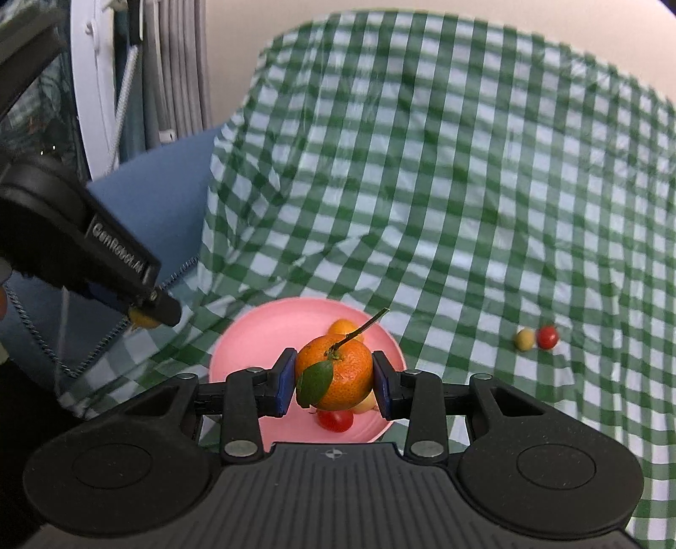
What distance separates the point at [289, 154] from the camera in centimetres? around 53.4 cm
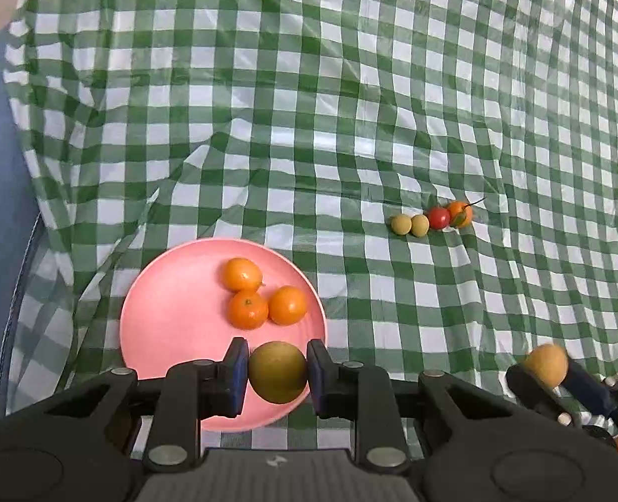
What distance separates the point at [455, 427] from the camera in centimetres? around 6.7 cm
